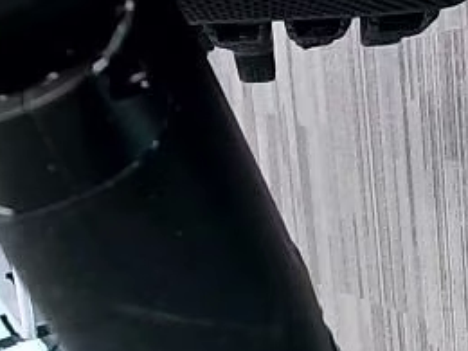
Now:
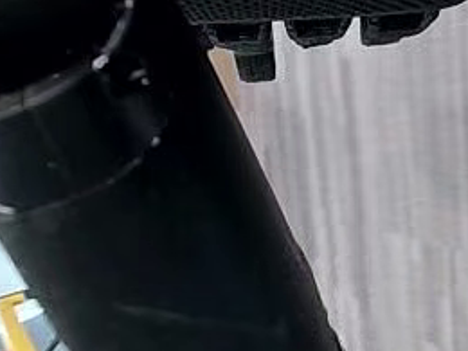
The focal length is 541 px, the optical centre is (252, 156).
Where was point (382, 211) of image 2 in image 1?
[336, 271]
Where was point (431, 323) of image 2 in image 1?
out of view
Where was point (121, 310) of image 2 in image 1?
on the gripper
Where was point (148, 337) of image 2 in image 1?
on the gripper
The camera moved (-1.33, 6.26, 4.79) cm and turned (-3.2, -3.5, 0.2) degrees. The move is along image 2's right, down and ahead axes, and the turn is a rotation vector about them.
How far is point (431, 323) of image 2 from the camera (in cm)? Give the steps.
In image 1: out of view, so can't triangulate
Estimated depth ≈ 96.3 cm
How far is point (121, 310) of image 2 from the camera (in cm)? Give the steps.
In image 1: it moves with the camera, so can't triangulate
Estimated depth ≈ 6.9 cm
